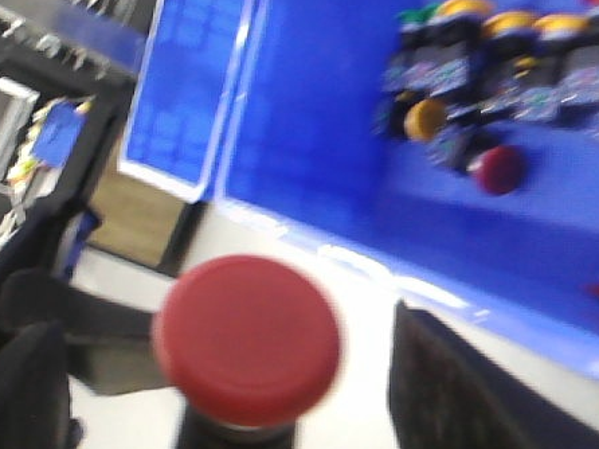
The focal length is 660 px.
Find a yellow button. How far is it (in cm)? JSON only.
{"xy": [426, 118], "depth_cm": 56.5}
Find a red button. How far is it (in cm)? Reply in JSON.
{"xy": [247, 340], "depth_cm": 11.4}
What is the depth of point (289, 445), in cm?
15.2
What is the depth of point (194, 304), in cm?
11.9
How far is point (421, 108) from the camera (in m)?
0.566
